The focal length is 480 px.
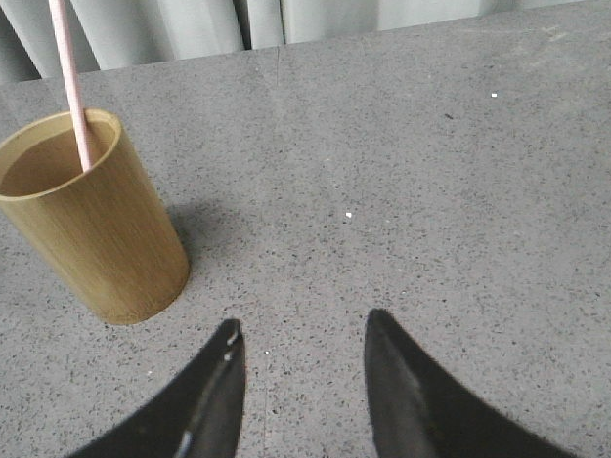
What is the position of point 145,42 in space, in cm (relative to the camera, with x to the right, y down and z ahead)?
(-20.8, -24.2, 62.2)

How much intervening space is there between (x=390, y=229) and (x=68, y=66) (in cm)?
24.4

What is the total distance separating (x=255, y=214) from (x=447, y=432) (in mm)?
344

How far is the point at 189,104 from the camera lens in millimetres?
532

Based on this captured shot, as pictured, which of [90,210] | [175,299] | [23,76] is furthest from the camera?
[23,76]

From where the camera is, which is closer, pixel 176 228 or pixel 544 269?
pixel 544 269

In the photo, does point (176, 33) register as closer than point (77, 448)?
No

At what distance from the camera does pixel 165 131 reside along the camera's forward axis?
1.651 feet

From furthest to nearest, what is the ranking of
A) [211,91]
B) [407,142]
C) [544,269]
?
1. [211,91]
2. [407,142]
3. [544,269]

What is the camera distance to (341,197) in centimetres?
40.2

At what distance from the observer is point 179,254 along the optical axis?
13.74 inches

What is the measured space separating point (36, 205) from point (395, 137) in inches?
12.03

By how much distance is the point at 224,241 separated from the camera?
1.265ft

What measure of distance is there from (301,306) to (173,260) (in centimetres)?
9.5

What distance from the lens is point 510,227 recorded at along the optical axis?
0.358 meters

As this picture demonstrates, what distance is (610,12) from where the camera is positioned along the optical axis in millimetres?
542

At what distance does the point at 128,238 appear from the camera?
0.291m

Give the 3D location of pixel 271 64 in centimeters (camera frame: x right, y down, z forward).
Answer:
(-4.0, -19.4, 56.5)

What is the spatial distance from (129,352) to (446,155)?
297 millimetres

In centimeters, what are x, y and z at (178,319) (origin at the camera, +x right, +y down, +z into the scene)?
(-9.0, 6.4, 34.1)

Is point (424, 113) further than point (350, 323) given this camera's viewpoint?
Yes

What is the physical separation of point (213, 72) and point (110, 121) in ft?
1.004

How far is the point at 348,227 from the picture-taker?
0.379 metres
